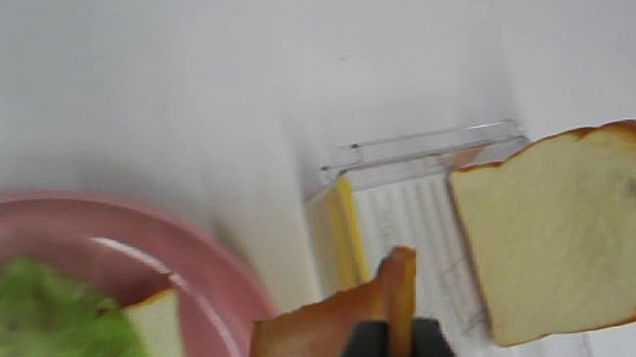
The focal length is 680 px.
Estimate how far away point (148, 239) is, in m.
0.299
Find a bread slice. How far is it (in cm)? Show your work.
Location: (583, 225)
Opposite edges: (557, 135), (611, 324)
Span in pixels = √((611 - 557)² + (324 - 135)²) = 197 px
Physical span ≈ 9.9 cm
Distance = focal length × physical span / span in pixels = 680 × 9.9 / 197 = 34.2 cm
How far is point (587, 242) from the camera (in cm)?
34.8
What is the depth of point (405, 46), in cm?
42.4
